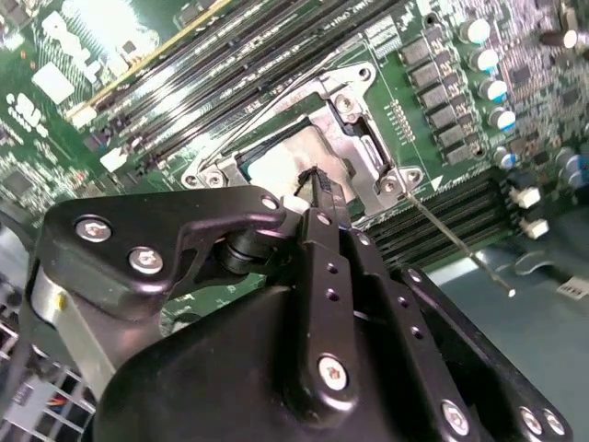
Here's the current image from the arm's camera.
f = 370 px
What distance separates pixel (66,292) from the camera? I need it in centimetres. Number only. 7.1
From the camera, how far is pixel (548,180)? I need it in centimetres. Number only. 18.4
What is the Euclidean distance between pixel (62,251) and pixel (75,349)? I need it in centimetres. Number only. 2.0
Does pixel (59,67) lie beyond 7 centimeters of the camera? yep
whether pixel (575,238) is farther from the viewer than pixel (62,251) yep
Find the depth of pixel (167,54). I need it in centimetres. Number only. 14.9
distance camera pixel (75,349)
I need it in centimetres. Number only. 7.2
